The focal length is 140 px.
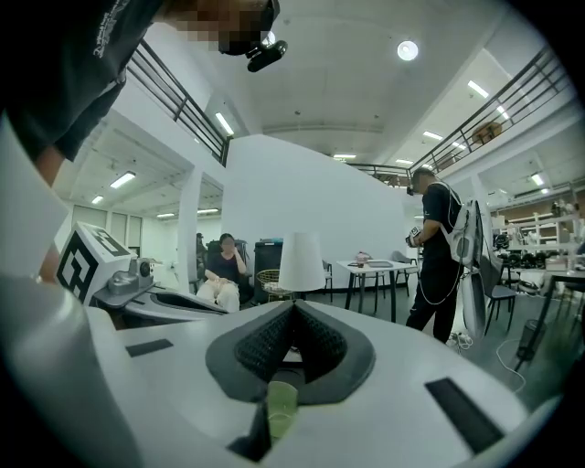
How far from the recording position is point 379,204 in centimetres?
250.1

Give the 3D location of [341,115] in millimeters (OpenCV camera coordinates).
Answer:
(1877, -4580, 4252)

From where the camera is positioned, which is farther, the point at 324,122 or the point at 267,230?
the point at 324,122

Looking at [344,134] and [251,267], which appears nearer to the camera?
[251,267]

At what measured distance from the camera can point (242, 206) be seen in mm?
2739

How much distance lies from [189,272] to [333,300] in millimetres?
2362

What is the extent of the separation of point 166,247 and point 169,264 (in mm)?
1139

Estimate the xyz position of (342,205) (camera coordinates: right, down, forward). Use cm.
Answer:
(95.2, -54.9, 255.9)

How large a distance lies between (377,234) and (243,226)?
2658mm

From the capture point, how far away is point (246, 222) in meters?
2.705

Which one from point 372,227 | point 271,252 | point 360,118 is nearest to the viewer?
point 271,252

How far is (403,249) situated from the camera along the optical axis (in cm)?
239.8

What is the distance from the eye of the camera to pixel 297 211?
2623 mm

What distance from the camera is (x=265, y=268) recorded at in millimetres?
1872

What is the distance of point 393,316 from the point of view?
3.723 ft

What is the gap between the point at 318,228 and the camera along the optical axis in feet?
8.440

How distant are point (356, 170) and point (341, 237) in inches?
55.92

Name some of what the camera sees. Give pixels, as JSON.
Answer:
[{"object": "cup", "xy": [281, 408]}]
